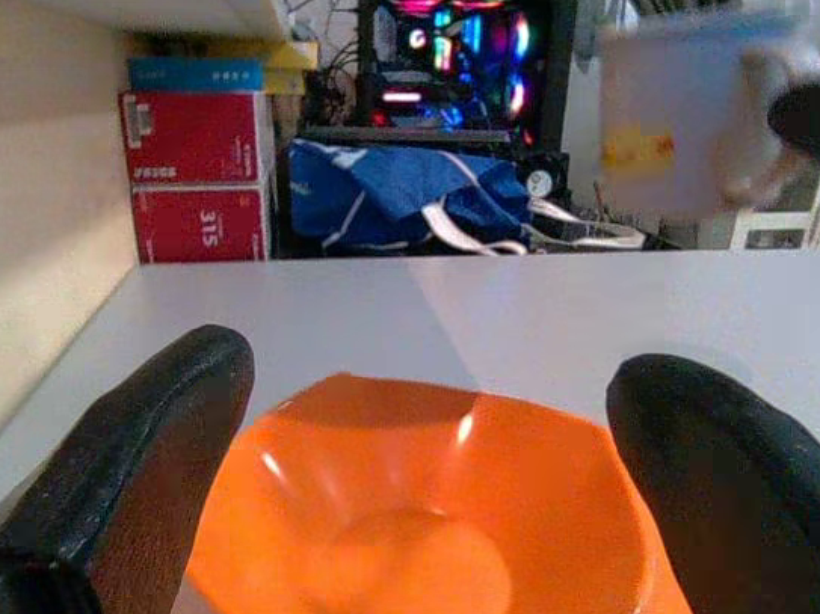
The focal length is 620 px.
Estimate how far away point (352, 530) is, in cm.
30.5
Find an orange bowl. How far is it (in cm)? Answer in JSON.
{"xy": [402, 533], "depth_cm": 30.6}
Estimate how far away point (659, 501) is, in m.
0.089
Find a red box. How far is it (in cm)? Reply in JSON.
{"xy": [184, 222], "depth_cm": 74.4}
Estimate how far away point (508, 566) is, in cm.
28.5
